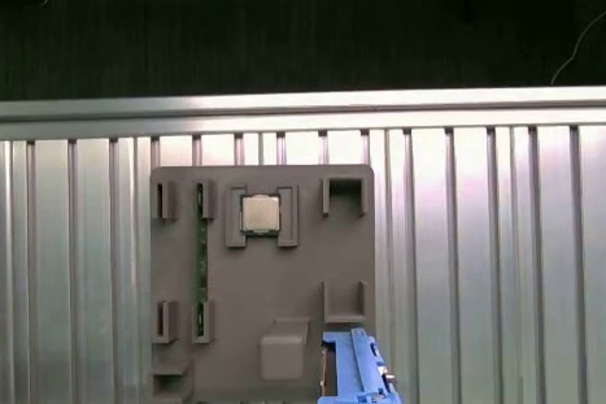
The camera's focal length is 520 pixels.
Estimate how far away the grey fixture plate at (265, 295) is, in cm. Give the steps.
True size ≈ 21.3 cm
Edge pixels: (262, 166), (262, 399)
Size in pixels = 399 − 166 = 233 px
Distance from the camera = focal length × true size ÷ size in pixels = 520 × 21.3 ÷ 233 = 47.5 cm
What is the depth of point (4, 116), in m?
0.48
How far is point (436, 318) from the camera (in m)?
0.48
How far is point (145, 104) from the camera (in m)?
0.48
